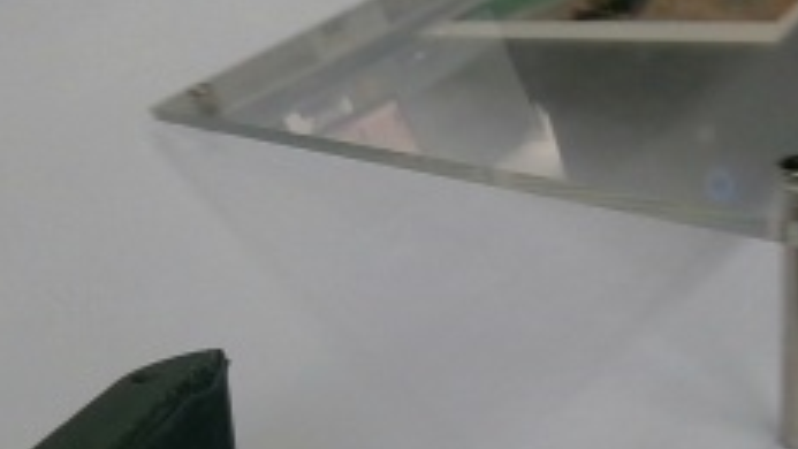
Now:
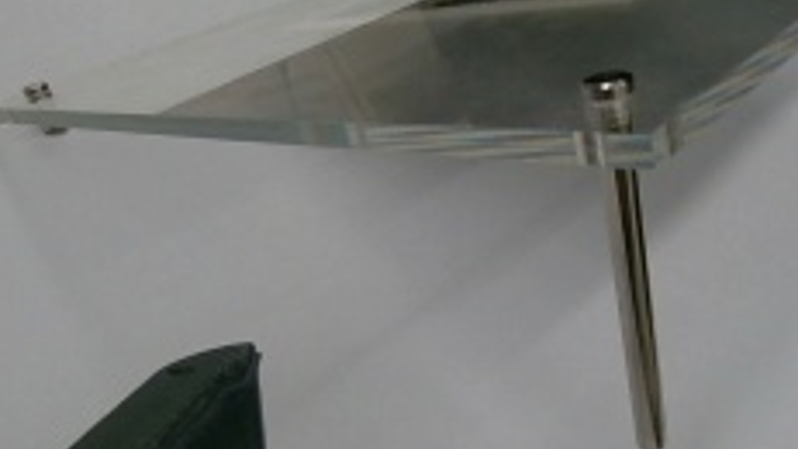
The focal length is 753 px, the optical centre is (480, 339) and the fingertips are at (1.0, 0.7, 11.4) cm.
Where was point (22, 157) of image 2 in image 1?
[196, 152]
